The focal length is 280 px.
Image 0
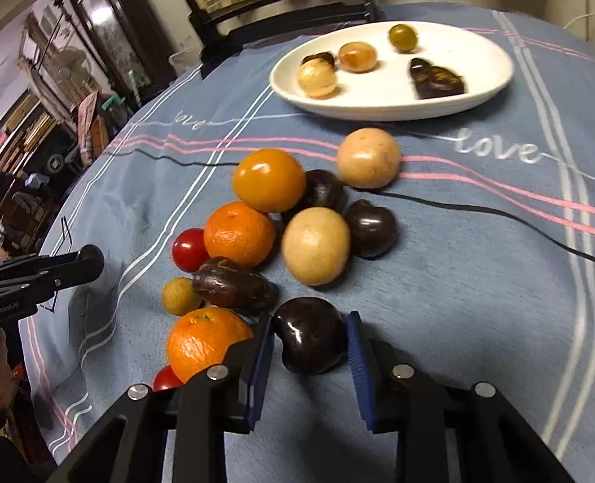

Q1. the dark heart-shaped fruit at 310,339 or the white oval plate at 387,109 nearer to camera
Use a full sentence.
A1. When the dark heart-shaped fruit at 310,339 and the white oval plate at 387,109 are compared by distance to the camera, the closer is the dark heart-shaped fruit.

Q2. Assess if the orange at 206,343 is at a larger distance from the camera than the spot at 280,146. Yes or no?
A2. No

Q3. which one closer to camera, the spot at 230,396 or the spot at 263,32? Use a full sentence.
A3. Between the spot at 263,32 and the spot at 230,396, the nearer to the camera turns out to be the spot at 230,396.

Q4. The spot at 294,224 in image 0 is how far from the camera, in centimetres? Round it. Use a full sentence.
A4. Along the camera's viewing axis, the spot at 294,224 in image 0 is 14 cm out.

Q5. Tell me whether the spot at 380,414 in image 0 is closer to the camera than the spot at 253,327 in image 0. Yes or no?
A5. Yes

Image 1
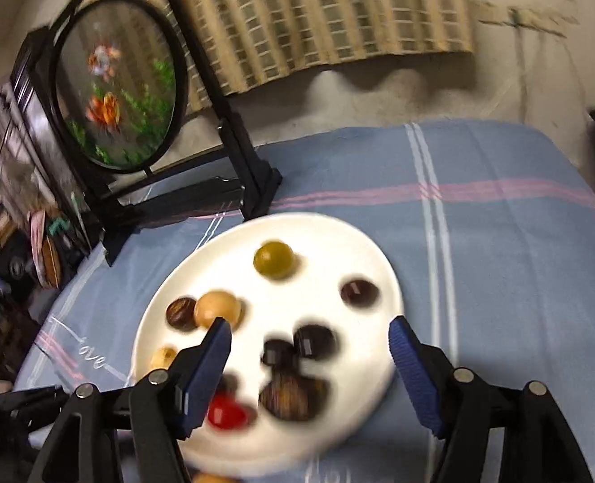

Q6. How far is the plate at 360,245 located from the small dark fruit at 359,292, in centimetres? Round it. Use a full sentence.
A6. The segment joining the plate at 360,245 and the small dark fruit at 359,292 has a length of 5 cm.

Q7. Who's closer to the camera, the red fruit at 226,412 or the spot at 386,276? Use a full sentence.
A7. Of the spot at 386,276 and the red fruit at 226,412, the one nearer the lens is the red fruit at 226,412.

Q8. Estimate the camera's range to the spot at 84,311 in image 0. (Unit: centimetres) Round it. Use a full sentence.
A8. The spot at 84,311 in image 0 is at a depth of 21 cm.

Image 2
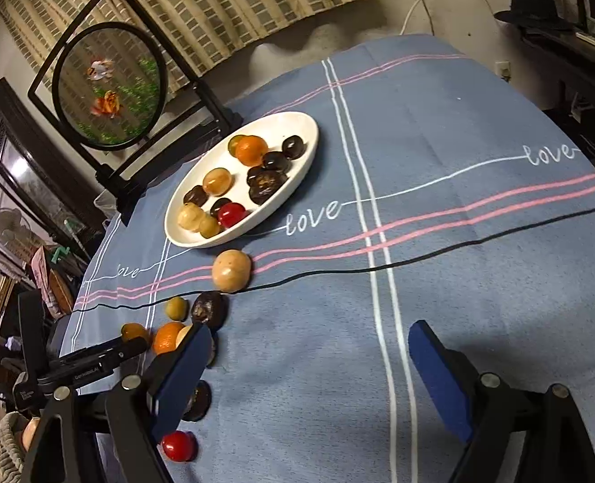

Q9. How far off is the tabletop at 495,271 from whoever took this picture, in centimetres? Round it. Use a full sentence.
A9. Judging by eye, the tabletop at 495,271 is 15 cm from the camera.

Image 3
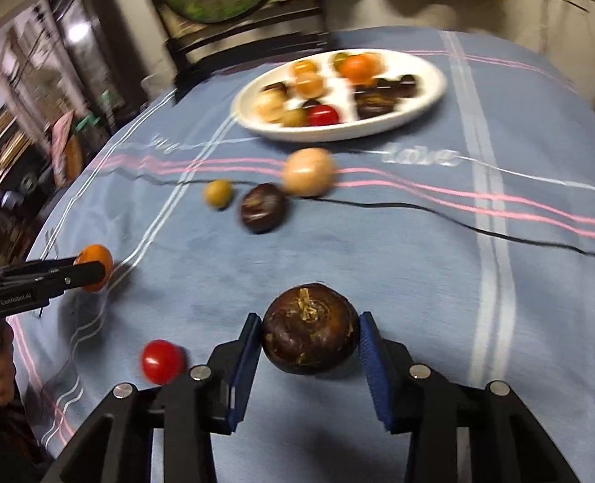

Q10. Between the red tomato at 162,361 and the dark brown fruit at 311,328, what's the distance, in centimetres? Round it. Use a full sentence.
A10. As the crow flies, the red tomato at 162,361 to the dark brown fruit at 311,328 is 11 cm.

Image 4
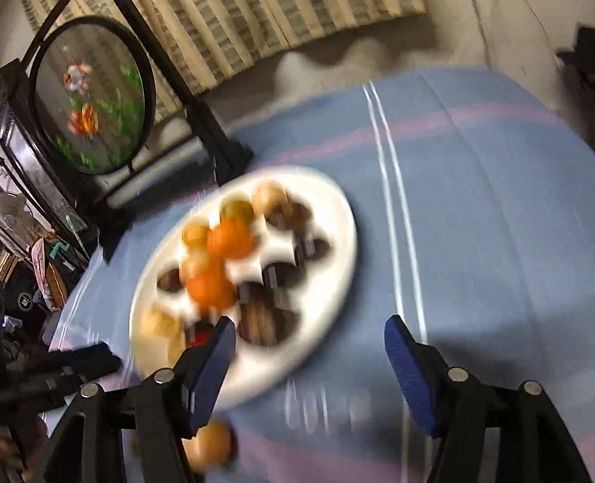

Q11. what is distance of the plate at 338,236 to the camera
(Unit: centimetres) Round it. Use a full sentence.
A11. Along the camera's viewing axis, the plate at 338,236 is 21 cm out.

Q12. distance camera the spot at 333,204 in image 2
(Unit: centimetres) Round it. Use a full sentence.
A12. Measured from the camera, the spot at 333,204 in image 2 is 27 cm away.

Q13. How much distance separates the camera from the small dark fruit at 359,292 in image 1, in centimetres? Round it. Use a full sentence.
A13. The depth of the small dark fruit at 359,292 in image 1 is 21 cm.

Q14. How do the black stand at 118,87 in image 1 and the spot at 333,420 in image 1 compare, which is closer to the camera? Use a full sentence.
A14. Looking at the black stand at 118,87 in image 1 and the spot at 333,420 in image 1, the camera sits closer to the spot at 333,420 in image 1.

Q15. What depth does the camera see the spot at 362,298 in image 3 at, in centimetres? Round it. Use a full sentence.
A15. The camera sees the spot at 362,298 in image 3 at a depth of 16 cm.

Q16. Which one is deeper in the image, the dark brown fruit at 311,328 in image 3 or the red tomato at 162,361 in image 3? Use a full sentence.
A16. Checking the red tomato at 162,361 in image 3 against the dark brown fruit at 311,328 in image 3, the farther from the camera turns out to be the red tomato.

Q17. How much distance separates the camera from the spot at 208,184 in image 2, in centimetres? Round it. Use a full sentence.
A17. The depth of the spot at 208,184 in image 2 is 38 cm.

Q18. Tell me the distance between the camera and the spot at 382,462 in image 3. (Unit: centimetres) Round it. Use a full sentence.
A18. The depth at the spot at 382,462 in image 3 is 10 cm.

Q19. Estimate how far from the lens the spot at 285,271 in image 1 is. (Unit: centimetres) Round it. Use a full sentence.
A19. The estimated depth of the spot at 285,271 in image 1 from the camera is 26 cm.

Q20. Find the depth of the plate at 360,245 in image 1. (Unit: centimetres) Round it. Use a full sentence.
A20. Seen from the camera, the plate at 360,245 in image 1 lies at a depth of 24 cm.

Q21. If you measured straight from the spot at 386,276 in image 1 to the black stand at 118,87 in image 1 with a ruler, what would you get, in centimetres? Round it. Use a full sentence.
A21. The spot at 386,276 in image 1 and the black stand at 118,87 in image 1 sit about 42 cm from each other.

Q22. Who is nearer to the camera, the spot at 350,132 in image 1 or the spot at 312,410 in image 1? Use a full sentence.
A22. Of the spot at 312,410 in image 1 and the spot at 350,132 in image 1, the one nearer the lens is the spot at 312,410 in image 1.

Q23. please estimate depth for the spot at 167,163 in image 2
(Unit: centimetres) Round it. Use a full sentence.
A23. The picture puts the spot at 167,163 in image 2 at a depth of 56 cm.

